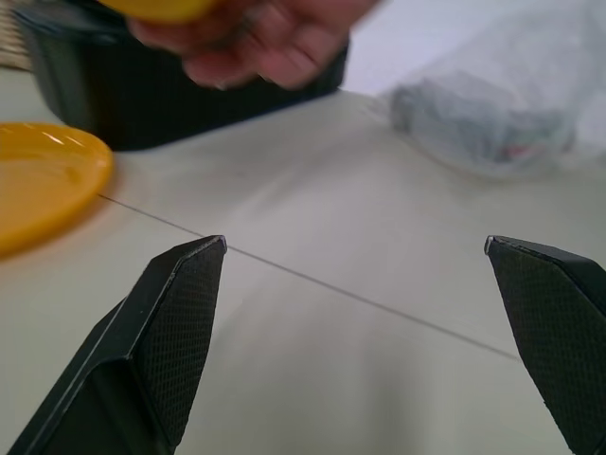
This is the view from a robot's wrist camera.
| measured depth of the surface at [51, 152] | 34.1 cm. |
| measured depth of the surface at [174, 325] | 6.9 cm. |
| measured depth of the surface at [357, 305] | 23.6 cm. |
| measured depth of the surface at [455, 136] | 37.7 cm. |
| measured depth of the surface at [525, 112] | 37.9 cm. |
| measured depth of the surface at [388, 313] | 23.2 cm. |
